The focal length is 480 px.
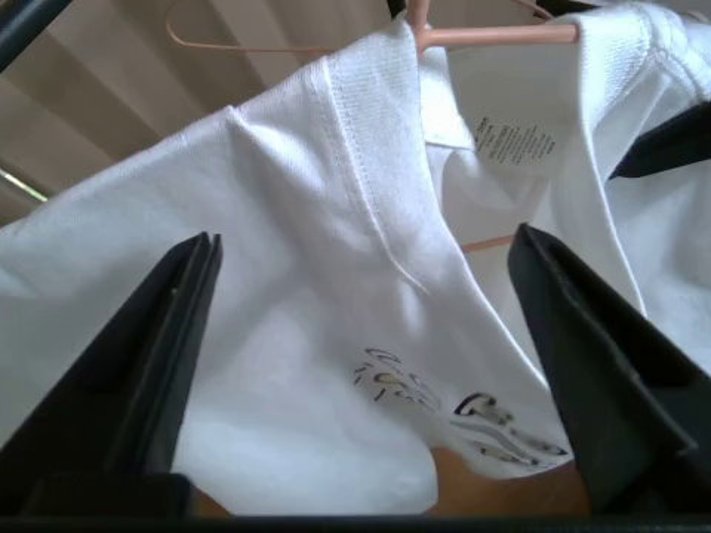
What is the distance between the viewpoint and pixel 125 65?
25.01 inches

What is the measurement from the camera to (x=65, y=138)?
2.080ft

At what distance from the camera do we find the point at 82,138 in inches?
25.63

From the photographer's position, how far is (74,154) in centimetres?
65.4
